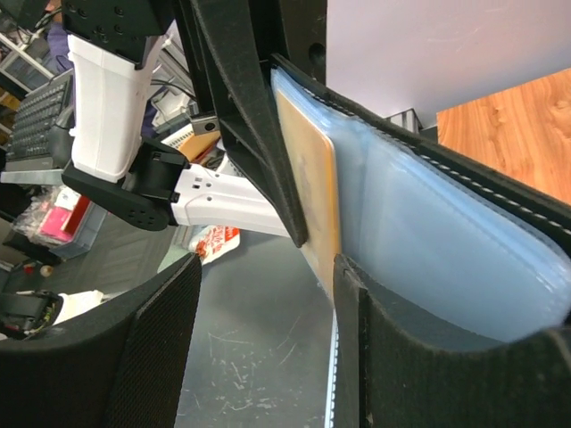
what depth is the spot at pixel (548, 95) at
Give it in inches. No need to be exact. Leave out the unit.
21
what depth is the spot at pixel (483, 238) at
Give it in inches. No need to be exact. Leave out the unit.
3
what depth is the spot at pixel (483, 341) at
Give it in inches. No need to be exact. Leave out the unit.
3
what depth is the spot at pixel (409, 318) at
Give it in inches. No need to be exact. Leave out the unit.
3
